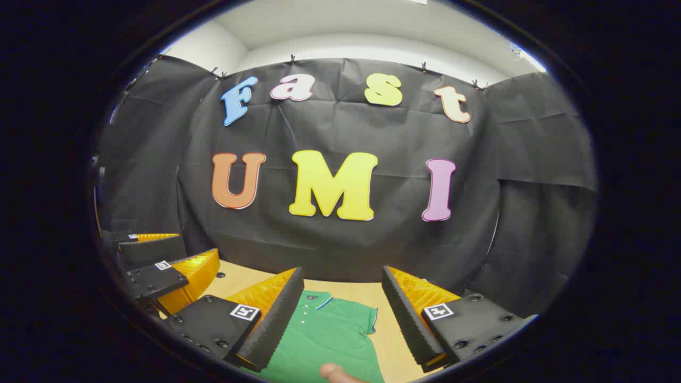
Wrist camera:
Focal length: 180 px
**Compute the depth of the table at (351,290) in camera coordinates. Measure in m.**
Approx. 0.654 m.

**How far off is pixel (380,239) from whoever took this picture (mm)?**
Approx. 701 mm.

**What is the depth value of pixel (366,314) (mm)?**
Approx. 478 mm.

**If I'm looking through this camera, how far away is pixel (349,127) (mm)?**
Approx. 734 mm.

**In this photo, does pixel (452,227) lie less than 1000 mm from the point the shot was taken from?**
Yep.

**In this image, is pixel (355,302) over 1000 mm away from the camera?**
Nope.

